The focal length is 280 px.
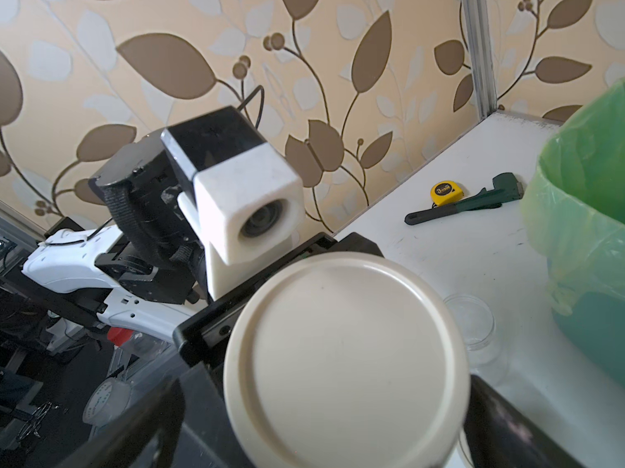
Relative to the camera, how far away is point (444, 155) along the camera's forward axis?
70.7cm

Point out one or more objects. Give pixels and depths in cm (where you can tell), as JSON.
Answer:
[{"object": "empty lidless jar", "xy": [468, 320]}, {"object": "lid", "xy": [342, 368], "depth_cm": 9.3}]

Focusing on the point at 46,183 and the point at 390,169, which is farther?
the point at 390,169

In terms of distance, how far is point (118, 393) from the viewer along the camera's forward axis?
0.729m

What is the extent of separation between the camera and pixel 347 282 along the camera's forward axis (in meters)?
0.113

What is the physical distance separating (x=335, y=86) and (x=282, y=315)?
62.6cm

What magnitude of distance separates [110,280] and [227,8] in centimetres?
48.2

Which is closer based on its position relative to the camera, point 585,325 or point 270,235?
point 270,235

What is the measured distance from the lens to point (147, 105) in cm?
54.4

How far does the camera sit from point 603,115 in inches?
9.89

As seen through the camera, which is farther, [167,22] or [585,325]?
[167,22]

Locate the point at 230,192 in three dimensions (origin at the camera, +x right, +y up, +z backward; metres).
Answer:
(-0.028, 0.014, -0.098)

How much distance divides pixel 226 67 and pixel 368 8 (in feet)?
1.037

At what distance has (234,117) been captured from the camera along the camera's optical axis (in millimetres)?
119

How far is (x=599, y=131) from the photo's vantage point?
25.7 cm

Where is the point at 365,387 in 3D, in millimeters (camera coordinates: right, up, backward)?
(17, -46, -89)

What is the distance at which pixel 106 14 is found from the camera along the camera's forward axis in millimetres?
470

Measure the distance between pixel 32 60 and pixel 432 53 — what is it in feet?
2.586
